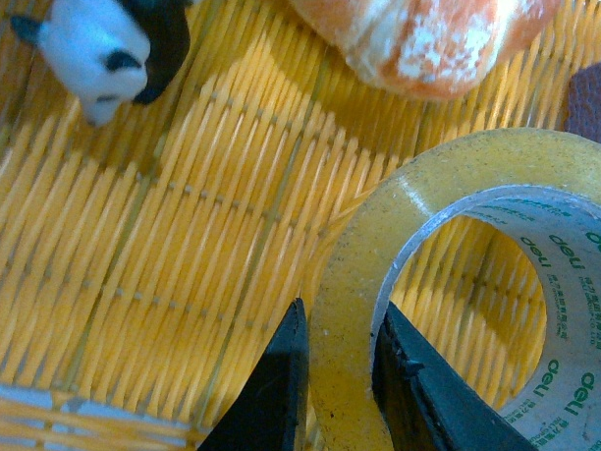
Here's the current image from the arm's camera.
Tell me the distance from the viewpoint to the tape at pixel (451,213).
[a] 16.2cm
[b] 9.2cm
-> b
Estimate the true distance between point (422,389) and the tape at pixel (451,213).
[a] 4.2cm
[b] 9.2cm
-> a
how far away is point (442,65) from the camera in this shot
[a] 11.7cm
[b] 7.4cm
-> a
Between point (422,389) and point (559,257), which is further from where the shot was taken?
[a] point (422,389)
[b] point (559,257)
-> b
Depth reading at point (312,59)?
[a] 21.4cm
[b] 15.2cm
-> b
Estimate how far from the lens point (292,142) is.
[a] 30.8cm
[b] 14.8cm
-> b
